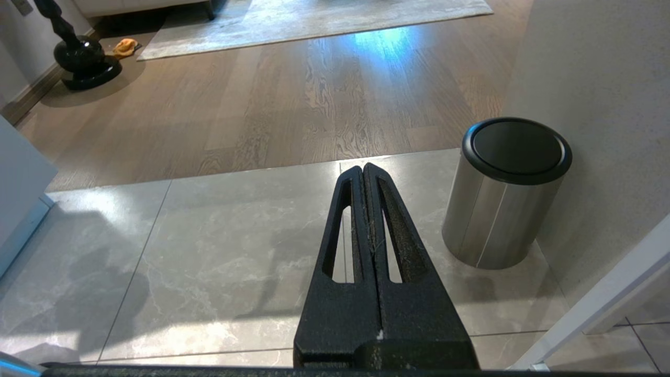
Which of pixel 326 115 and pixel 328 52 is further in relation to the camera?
pixel 328 52

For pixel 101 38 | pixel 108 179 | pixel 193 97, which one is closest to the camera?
pixel 108 179

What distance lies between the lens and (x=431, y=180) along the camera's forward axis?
1034 mm

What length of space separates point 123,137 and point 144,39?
0.98 m

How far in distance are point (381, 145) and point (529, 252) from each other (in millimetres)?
561

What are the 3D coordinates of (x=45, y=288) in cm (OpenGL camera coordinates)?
(-81.3, -27.3, -92.1)

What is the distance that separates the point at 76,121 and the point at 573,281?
190.6 cm

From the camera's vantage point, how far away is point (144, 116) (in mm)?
1438

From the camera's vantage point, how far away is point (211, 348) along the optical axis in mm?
769

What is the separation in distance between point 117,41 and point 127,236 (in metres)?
1.60

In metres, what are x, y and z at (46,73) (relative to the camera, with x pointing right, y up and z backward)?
(-1.509, 0.605, -1.715)

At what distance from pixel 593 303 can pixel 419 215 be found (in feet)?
1.82

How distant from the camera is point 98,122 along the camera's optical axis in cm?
144.5

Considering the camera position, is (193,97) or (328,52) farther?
(328,52)

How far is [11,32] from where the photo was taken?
5.158ft

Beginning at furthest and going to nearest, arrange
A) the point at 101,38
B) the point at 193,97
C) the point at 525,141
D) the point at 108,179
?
the point at 101,38 > the point at 193,97 > the point at 108,179 > the point at 525,141

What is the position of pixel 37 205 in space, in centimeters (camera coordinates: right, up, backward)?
(-95.7, -4.9, -105.3)

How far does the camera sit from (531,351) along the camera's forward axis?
1.830 ft

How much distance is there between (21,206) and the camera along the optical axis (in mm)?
965

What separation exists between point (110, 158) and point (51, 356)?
0.73 m

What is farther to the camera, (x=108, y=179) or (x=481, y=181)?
(x=108, y=179)

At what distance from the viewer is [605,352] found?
0.68 m

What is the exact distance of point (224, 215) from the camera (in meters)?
1.02
